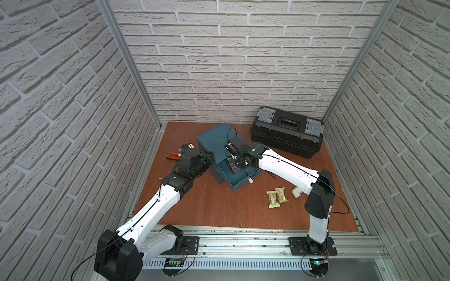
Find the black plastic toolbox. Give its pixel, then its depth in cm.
(289, 131), 97.0 cm
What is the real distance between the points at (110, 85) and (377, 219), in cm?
136.9
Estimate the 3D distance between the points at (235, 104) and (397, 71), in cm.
78.4
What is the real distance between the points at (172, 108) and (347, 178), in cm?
117.9
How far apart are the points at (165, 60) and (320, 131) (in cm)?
94.2
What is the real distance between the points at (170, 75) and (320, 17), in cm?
79.7
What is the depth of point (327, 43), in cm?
84.3
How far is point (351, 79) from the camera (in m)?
0.951
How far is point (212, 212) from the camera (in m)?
0.854
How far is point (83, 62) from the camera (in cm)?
62.0
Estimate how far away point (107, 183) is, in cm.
75.9
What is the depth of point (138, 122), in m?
1.004
